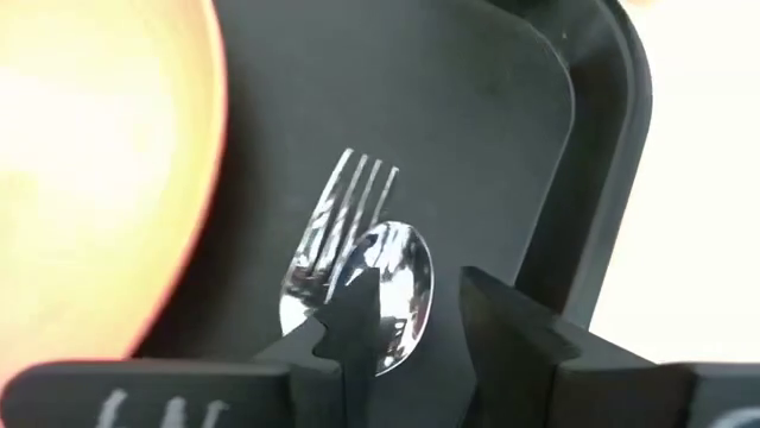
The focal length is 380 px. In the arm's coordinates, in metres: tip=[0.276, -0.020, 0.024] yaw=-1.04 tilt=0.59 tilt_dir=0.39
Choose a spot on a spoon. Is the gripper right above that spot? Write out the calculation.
Spoon: at (401, 279)
Going straight down, the gripper lands at: (404, 285)
Offset right in the image ≈ 0.000 m
Offset up in the image ≈ 0.001 m
Image right, in the arm's axes = (cos(yaw), sin(yaw)) = (cos(-1.04), sin(-1.04)) = (0.506, -0.862)
Image up, in the arm's axes = (-sin(yaw), cos(yaw)) = (0.862, 0.506)
Move = offset right · image right + offset up · image up = 0.000 · (0.506, -0.862) + 0.001 · (0.862, 0.506) = (0.001, 0.001) m
Target = tip + move = (0.276, -0.020) + (0.001, 0.001) = (0.277, -0.019) m
Distance to move = √(0.001² + 0.001²) = 0.001 m
Lined up (within 0.02 m)? 0.001 < 0.02, so yes
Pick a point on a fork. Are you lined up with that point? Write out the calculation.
Fork: at (350, 189)
Going straight down, the gripper lands at: (404, 285)
Offset right in the image ≈ -0.019 m
Offset up in the image ≈ 0.037 m
Image right, in the arm's axes = (cos(yaw), sin(yaw)) = (cos(-1.04), sin(-1.04)) = (0.506, -0.862)
Image up, in the arm's axes = (-sin(yaw), cos(yaw)) = (0.862, 0.506)
Move = offset right · image right + offset up · image up = -0.019 · (0.506, -0.862) + 0.037 · (0.862, 0.506) = (0.022, 0.035) m
Target = tip + move = (0.276, -0.020) + (0.022, 0.035) = (0.298, 0.015) m
Distance to move = √(0.022² + 0.035²) = 0.041 m
Lined up (within 0.02 m)? 0.041 ≥ 0.02, so no
